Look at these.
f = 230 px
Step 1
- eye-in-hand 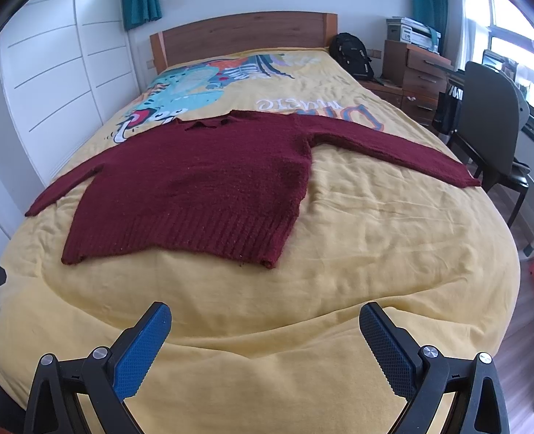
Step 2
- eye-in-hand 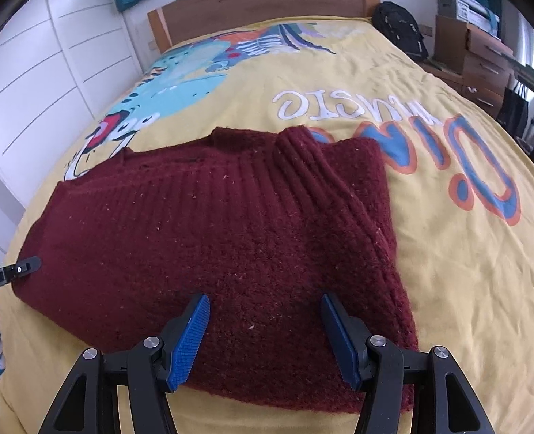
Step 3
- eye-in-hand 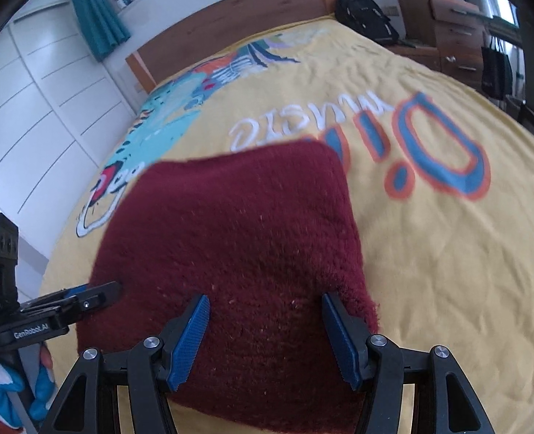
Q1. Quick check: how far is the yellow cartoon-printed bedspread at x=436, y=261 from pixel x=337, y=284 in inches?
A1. 3.5

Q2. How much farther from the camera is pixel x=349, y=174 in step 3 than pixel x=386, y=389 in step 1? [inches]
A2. 3.3

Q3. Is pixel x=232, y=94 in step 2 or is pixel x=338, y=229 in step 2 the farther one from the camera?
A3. pixel x=232, y=94 in step 2

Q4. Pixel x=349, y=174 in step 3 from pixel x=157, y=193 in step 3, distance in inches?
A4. 7.5

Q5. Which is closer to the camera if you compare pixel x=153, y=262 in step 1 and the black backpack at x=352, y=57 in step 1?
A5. pixel x=153, y=262 in step 1

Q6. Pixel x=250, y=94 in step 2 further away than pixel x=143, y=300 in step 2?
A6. Yes.

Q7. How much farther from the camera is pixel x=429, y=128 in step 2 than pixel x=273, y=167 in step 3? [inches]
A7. 2.7

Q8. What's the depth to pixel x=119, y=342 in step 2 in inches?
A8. 4.4

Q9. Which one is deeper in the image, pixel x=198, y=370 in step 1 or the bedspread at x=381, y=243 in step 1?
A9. bedspread at x=381, y=243 in step 1

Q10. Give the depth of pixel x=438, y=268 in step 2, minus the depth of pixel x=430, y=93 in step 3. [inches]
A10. -6.5

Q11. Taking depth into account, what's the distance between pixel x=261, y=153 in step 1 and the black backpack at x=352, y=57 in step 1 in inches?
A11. 64.7

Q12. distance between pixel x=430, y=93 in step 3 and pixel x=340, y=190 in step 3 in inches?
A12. 14.4

